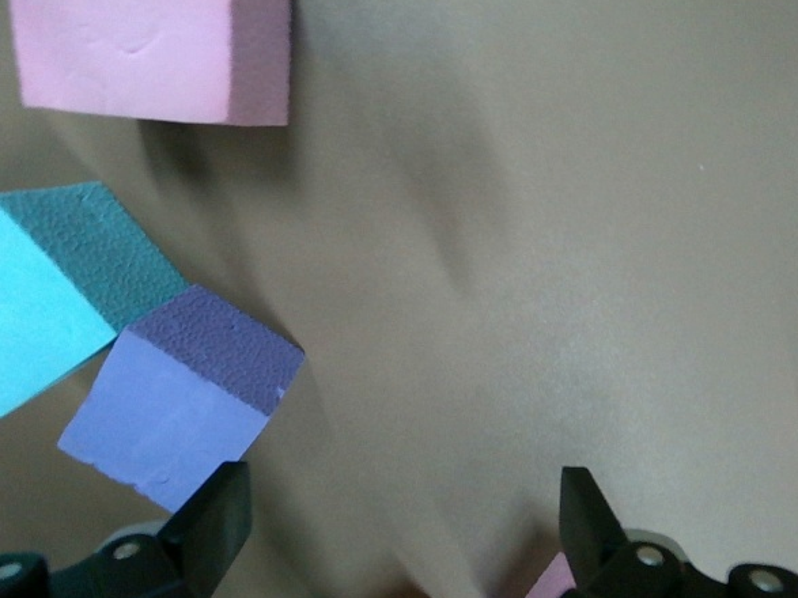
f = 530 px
Prompt: Turn the image a quarter turn anticlockwise: which of the purple block at (x=170, y=409) or the pale pink block at (x=182, y=42) is then nearer the left-hand edge?
1: the pale pink block
2: the purple block
Response: 1

Prompt: If you stood in front of the camera looking at it, would the purple block at (x=170, y=409) be on your right?
1: no
2: yes
Response: 2

Prompt: Which image half, left or right, should the arm drop a lid in so it is on the other side from the pale pink block at (x=182, y=42)?
1: left
2: right
Response: 2

